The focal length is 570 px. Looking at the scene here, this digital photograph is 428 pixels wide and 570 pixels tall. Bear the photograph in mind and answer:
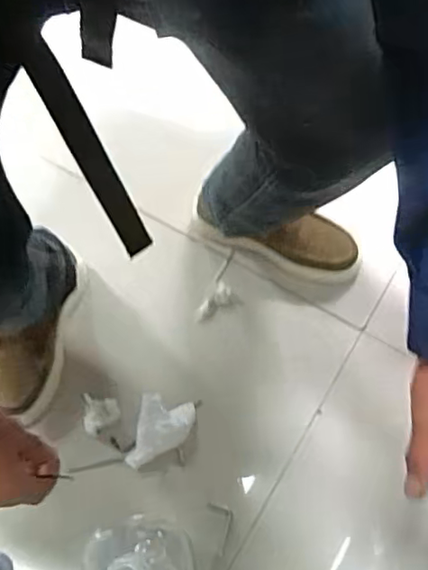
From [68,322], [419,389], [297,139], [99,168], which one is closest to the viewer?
[419,389]

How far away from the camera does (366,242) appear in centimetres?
89.8

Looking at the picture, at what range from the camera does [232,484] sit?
789mm

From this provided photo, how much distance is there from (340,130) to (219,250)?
468 mm

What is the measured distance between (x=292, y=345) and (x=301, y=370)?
4.1cm

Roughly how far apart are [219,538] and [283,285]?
38.7cm

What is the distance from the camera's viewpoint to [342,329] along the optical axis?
875mm

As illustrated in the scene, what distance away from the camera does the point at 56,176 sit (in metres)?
0.918

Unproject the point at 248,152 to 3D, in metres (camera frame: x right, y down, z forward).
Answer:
(0.038, -0.148, 0.645)

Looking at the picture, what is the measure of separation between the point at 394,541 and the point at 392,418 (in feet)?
0.561

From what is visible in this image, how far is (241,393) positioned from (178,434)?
113 millimetres

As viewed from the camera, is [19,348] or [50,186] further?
[50,186]

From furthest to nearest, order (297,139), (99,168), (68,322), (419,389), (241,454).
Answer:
(68,322)
(241,454)
(99,168)
(297,139)
(419,389)

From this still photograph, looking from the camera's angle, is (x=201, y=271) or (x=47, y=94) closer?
(x=47, y=94)

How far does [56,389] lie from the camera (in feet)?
2.744

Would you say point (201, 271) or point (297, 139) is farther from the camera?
point (201, 271)

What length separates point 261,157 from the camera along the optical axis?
598mm

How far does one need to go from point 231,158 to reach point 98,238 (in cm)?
29.8

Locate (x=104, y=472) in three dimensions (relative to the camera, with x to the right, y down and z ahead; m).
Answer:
(-0.171, 0.292, 0.891)

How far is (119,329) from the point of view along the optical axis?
0.898 metres

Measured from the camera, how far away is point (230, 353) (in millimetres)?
868

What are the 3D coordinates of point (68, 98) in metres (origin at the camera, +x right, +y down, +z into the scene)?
(-0.131, -0.167, 0.522)

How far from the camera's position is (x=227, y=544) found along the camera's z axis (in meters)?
0.749
